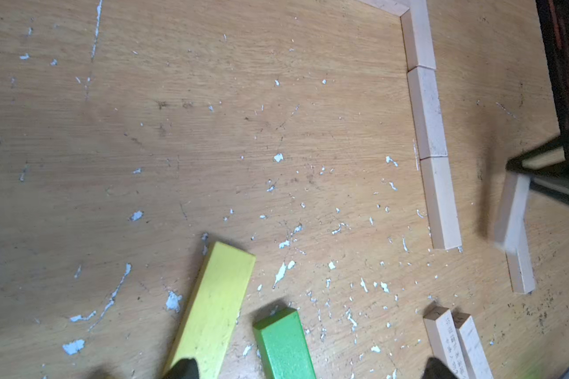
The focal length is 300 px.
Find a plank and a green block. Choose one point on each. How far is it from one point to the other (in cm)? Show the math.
Plank: at (479, 370), depth ≈ 30.2 cm
Green block: at (279, 333), depth ≈ 19.7 cm
Offset in the image plane ≈ 21.0 cm
Depth offset = 30.2 − 19.7 = 10.5 cm
Distance = √(offset in the image plane² + depth offset²) = √(21.0² + 10.5²) = 23.5 cm
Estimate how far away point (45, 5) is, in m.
0.162
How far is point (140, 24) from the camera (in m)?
0.186
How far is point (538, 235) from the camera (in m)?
0.436
